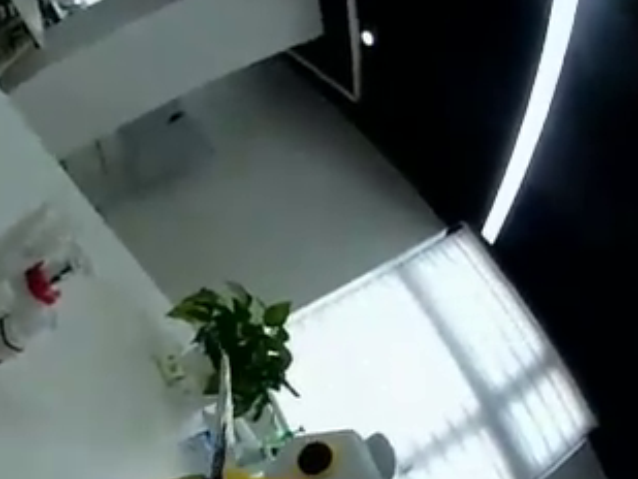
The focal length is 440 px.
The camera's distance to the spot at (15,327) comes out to 0.3 meters.
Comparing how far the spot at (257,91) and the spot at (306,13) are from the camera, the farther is the spot at (257,91).
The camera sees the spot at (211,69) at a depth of 2.7 meters.
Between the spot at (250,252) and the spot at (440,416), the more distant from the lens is the spot at (250,252).
